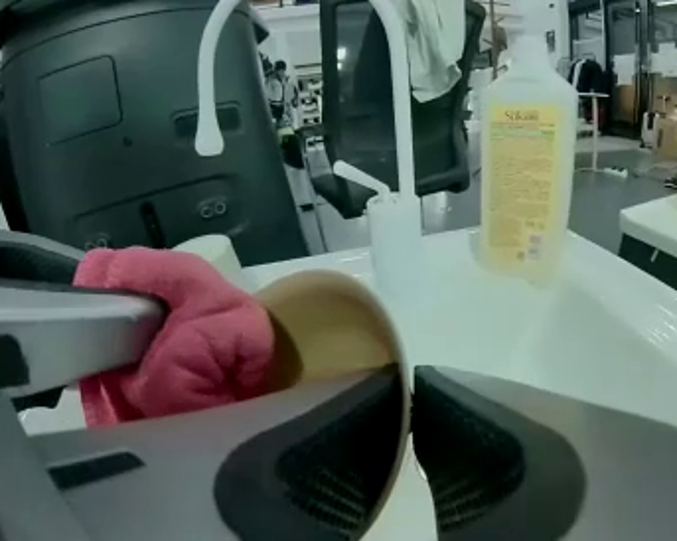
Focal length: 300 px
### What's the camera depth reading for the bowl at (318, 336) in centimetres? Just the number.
14.3

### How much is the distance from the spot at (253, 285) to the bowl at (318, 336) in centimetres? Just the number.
26.7

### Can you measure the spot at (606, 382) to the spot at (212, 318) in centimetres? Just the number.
35.5

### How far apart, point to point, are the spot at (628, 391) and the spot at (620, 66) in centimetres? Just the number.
574.0

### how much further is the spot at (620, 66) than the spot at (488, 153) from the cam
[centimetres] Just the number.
236.7

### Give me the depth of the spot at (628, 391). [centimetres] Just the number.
20.1

